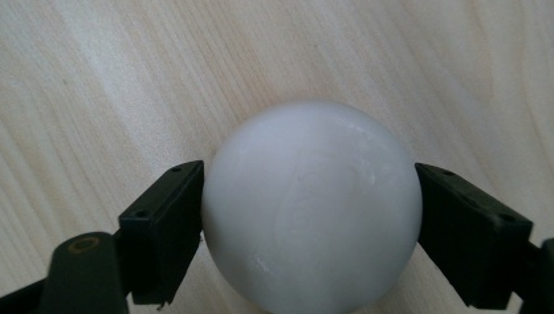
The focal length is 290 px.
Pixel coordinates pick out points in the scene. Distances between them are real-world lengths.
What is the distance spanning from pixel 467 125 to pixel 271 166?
0.09m

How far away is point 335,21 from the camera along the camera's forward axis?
0.361 ft

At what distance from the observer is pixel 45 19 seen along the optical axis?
0.11 metres

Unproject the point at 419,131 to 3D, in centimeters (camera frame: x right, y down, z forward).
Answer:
(5.7, -1.0, 11.4)

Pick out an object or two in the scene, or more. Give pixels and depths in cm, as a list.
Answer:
- white ball (312,204): 7.1 cm

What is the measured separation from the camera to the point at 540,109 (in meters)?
0.12

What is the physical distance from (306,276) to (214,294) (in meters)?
0.06

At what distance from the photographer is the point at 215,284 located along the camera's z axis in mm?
115

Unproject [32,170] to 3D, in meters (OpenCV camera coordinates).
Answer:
(-0.094, 0.005, 0.109)

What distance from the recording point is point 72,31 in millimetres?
107

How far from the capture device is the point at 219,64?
10.9 cm

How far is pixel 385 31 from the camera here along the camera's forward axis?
11.1 cm

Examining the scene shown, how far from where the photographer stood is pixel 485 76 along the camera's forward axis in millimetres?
114

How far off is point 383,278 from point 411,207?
0.02 metres

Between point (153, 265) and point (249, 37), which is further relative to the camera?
point (249, 37)

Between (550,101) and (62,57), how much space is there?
192mm

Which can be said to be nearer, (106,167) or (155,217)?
(155,217)
